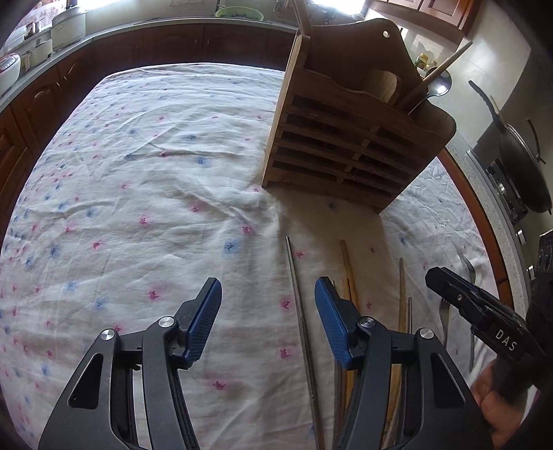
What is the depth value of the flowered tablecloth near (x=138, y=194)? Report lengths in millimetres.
164 millimetres

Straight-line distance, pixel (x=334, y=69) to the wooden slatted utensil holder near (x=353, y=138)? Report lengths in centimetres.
6.8 centimetres

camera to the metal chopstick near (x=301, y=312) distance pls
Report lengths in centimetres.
14.7 centimetres

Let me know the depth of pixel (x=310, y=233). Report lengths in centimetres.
18.4 centimetres

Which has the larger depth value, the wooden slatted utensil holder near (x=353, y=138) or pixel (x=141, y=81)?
pixel (x=141, y=81)

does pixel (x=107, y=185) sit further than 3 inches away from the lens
yes

